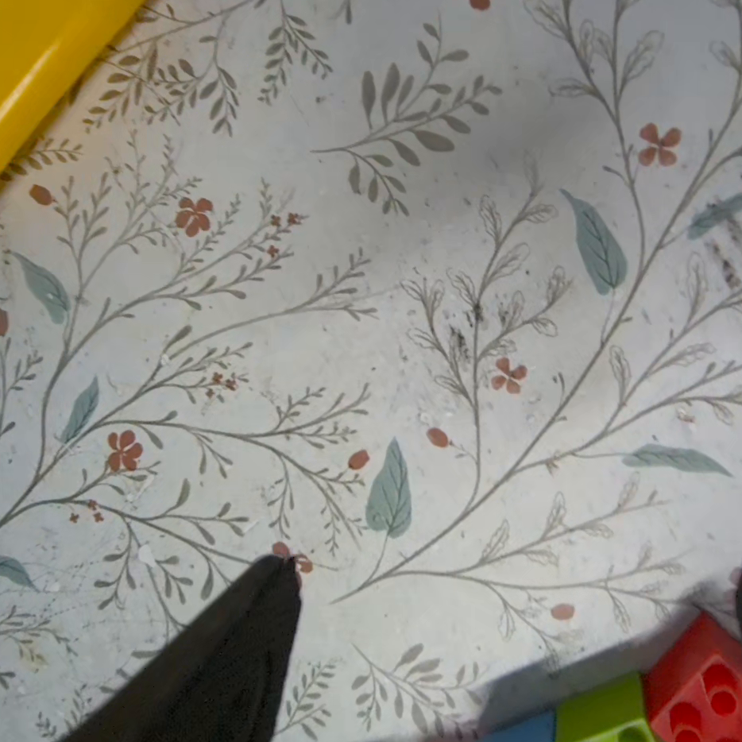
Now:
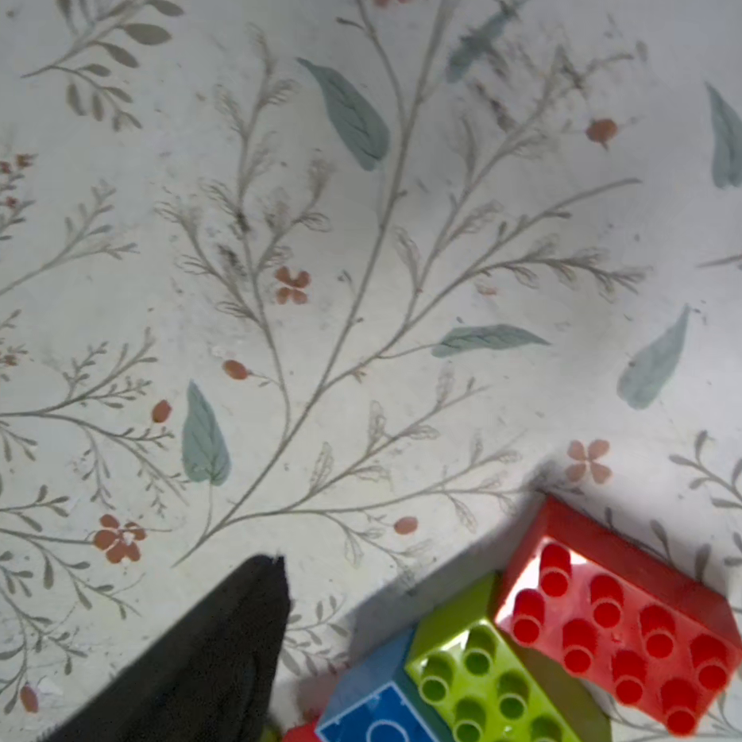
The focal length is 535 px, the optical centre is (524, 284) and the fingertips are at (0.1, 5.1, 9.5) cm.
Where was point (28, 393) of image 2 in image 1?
[238, 417]
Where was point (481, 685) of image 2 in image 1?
out of view
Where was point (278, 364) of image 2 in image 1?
[478, 440]
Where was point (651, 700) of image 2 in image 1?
out of view
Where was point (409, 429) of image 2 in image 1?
[586, 524]
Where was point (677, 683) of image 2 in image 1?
out of view
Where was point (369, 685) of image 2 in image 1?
out of view
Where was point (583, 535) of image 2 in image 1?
[739, 658]
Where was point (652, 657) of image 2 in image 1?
out of view
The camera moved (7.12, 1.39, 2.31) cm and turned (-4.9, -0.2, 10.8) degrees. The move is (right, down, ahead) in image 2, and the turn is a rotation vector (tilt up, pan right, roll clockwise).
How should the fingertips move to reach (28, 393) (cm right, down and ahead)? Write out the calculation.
In image 1: (238, 417)
Lens distortion: small
Without the rotation = (238, 417) rotated by (4.9, 0.2, -10.8) degrees = (271, 419)
Disparity in x = 271 - 28 = 243 px
Pixels from centre = 271 - 524 = -253 px
Depth = (focal length * move right - pixels from centre * move ahead) / disparity = (535 * 7.12 - (-253) * 2.31) / 243 = (3809.2 - (-584.43)) / 243 = 4393.63 / 243 = 18.1 cm
Right of the camera ~ -16.8 cm
Down from the camera ~ 3.5 cm
From the fingertips = (right, down, depth) - fingertips = (-16.8, 3.5, 18.1) - (0.1, 5.1, 9.5) = (-16.9, -1.6, 8.6) cm
Between the fingers? no
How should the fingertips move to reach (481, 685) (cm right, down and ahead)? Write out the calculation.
In image 1: out of view, so can't triangulate
Depth ~ 15.9 cm
Right of the camera ~ -1.3 cm
Down from the camera ~ 11.1 cm
From the fingertips = (right, down, depth) - fingertips = (-1.3, 11.1, 15.9) - (0.1, 5.1, 9.5) = (-1.4, 6.0, 6.4) cm
Between the fingers? no
